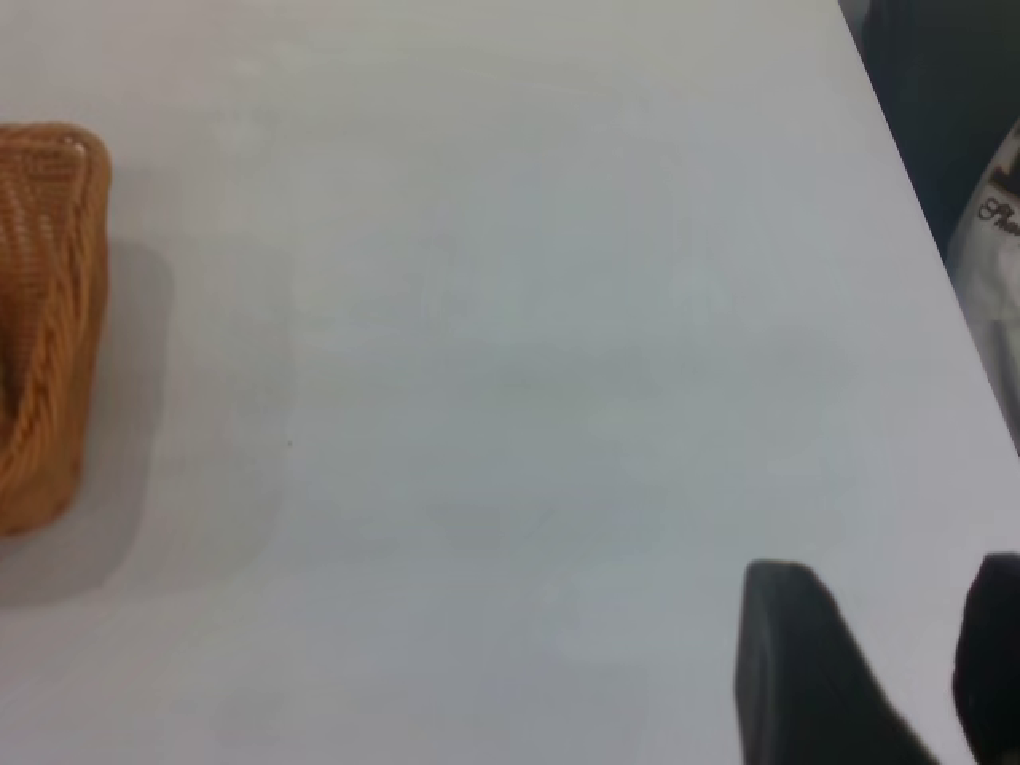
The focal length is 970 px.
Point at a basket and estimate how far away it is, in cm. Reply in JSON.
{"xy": [54, 166], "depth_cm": 45.7}
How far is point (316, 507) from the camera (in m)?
0.453
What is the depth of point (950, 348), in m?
0.510
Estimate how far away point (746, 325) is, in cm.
51.4
